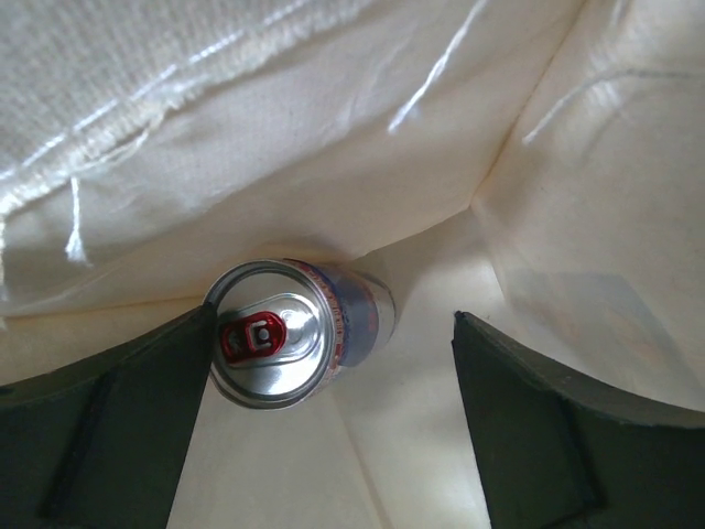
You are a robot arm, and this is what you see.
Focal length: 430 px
| depth to the spot at pixel [84, 406] | 0.08 m |
| the spot at pixel [345, 282] camera range | 0.17 m |
| distant one of the spot at pixel [288, 347], the spot at pixel [530, 370] | the spot at pixel [288, 347] |
| lens-to-spot at pixel [557, 293] distance | 0.17 m |
| measured depth of the spot at pixel [286, 330] | 0.14 m |
